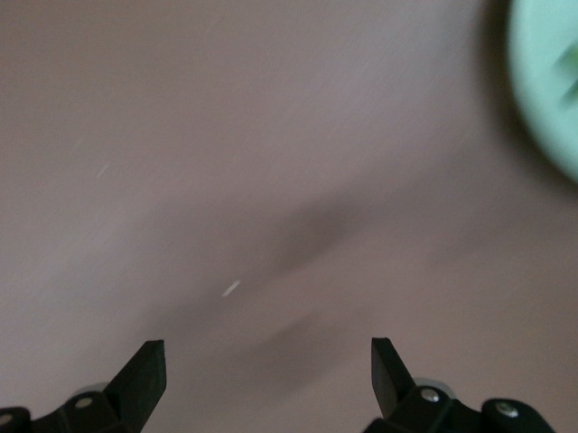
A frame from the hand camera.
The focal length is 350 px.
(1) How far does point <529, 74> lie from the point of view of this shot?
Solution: 0.185 meters
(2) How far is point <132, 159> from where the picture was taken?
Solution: 0.217 meters
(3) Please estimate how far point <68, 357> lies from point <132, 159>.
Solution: 0.147 meters
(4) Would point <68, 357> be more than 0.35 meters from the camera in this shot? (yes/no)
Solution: no
